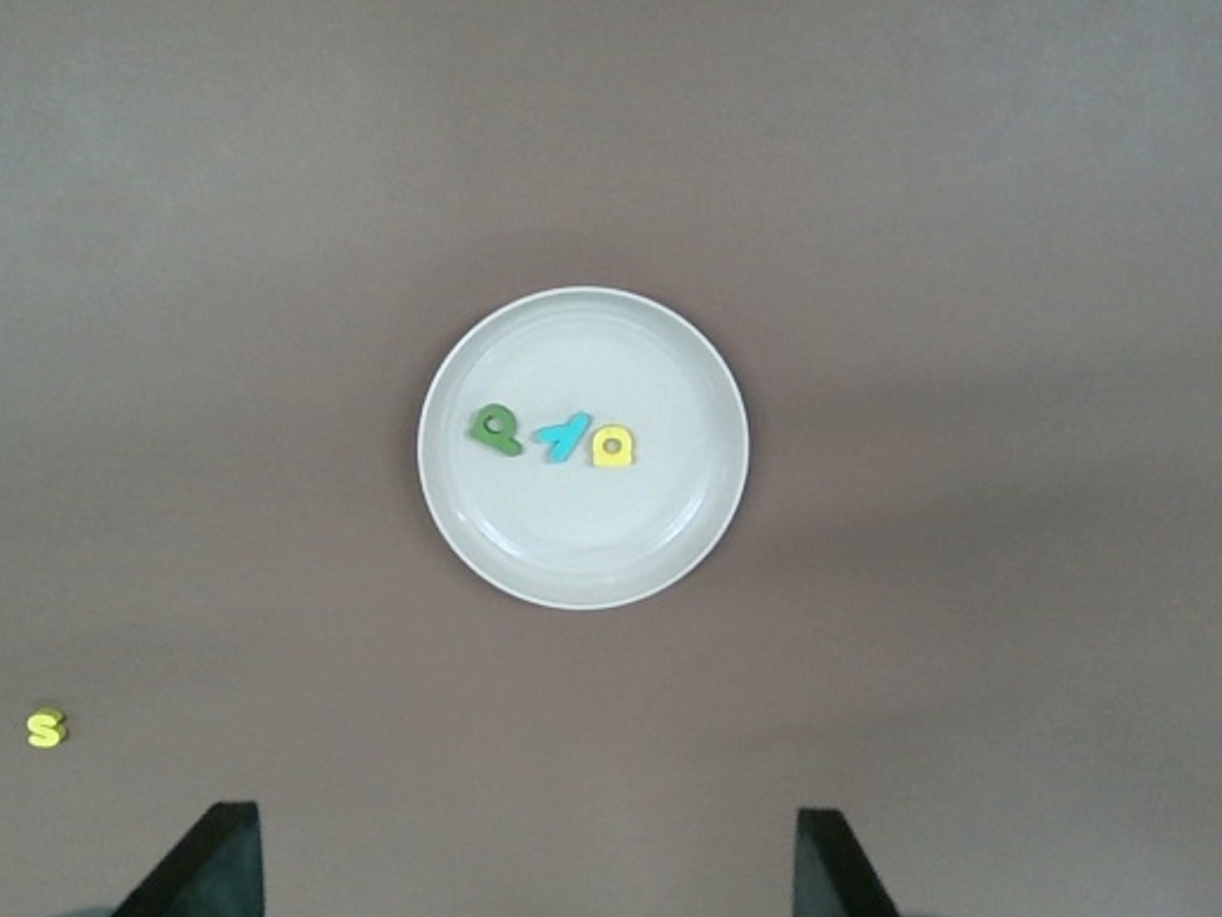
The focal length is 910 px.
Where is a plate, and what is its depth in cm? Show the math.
Position in the image: (582, 425)
Endpoints: (418, 447), (747, 447)
Apparent size = 747 - 418 = 329 px
True size ≈ 19.7 cm
Depth = focal length * true size / apparent size = 910 * 19.7 / 329 = 54.5 cm
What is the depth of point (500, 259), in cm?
53.3
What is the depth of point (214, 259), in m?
0.526
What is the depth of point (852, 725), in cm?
63.0
